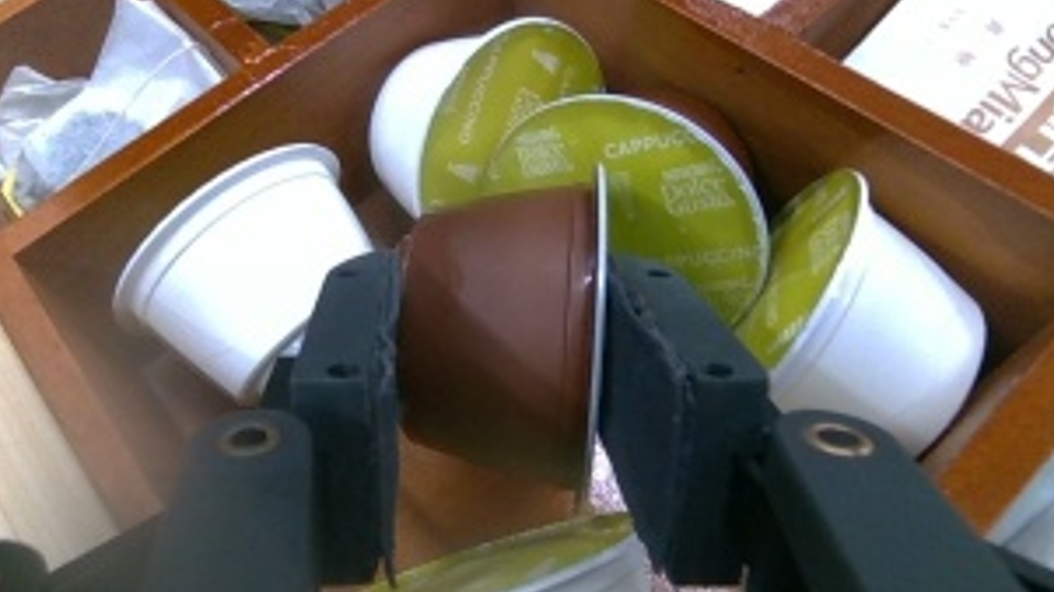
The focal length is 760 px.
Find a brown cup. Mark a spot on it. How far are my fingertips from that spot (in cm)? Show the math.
Where the fingertips would meet: pixel (489, 327), depth ≈ 11.2 cm
Brown cup: pixel (498, 257), depth ≈ 10.0 cm
Forward = object depth − fingertip depth = 10.0 − 11.2 = -1.2 cm
Right of the fingertips ≈ 0.0 cm
Down from the fingertips ≈ -1.0 cm
Distance = √(forward² + right² + down²) = √((-1.2)² + 0.0² + (-1.0)²) = 1.6 cm
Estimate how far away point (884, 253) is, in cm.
11.2
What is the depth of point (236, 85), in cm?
14.9
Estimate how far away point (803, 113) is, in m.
0.130
